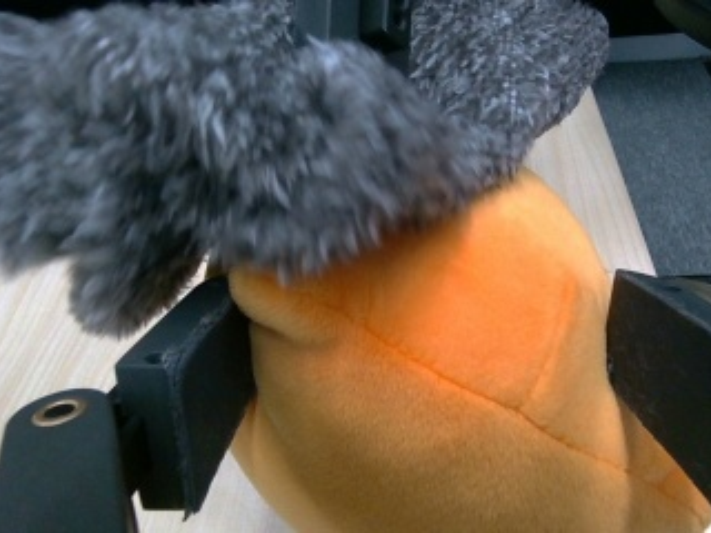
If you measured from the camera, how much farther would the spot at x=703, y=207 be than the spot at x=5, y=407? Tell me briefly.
The spot at x=703, y=207 is farther by 27.8 in.
